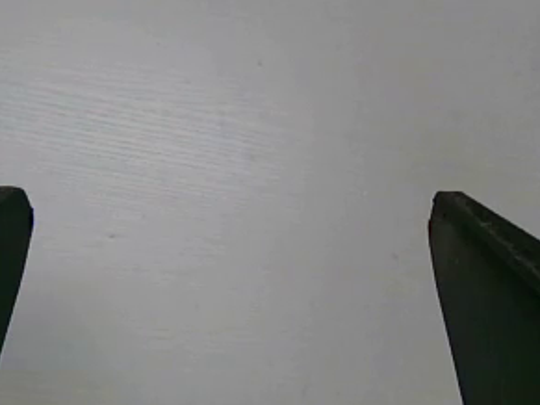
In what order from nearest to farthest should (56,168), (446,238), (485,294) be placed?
1. (485,294)
2. (446,238)
3. (56,168)

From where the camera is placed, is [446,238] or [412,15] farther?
[412,15]

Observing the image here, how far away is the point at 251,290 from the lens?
52.4 centimetres

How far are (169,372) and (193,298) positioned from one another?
5.1cm

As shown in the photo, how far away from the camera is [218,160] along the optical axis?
529 mm

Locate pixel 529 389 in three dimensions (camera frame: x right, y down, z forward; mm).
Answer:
(35, 25, 100)

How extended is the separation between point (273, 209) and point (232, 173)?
40mm

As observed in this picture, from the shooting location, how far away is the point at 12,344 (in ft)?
1.533

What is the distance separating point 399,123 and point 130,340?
0.871ft

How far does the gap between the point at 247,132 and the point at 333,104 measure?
7.5 cm

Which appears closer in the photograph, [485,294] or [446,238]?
[485,294]

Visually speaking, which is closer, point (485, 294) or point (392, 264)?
point (485, 294)

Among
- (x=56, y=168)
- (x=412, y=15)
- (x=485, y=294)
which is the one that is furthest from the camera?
(x=412, y=15)

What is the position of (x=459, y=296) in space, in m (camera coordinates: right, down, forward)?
(0.034, 0.016, 0.133)

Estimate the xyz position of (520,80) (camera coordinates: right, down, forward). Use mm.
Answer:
(217, -106, 629)

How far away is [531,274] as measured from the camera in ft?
0.327

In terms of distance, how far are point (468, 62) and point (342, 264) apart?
211 millimetres

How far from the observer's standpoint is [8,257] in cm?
14.1

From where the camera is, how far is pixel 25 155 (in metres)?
0.485

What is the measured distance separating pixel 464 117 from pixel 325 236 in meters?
0.163

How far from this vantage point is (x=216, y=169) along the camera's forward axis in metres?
0.528

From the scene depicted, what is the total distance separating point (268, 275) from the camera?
0.529 metres

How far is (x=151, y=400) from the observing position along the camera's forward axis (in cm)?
49.1
